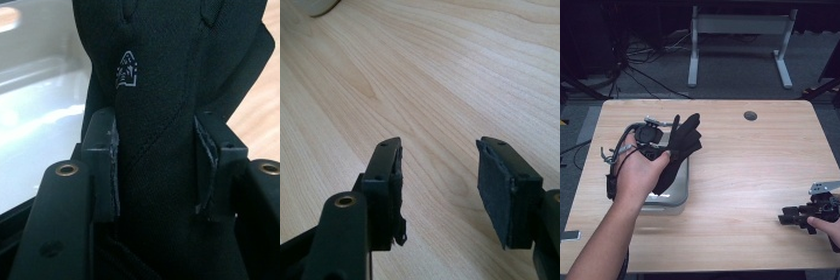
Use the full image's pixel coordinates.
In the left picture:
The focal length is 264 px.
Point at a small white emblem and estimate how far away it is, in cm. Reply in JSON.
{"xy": [125, 68], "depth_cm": 9.7}
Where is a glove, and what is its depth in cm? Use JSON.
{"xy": [163, 124], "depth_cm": 9.4}
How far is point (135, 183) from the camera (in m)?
0.10
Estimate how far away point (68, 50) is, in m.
0.28
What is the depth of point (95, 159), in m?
0.08
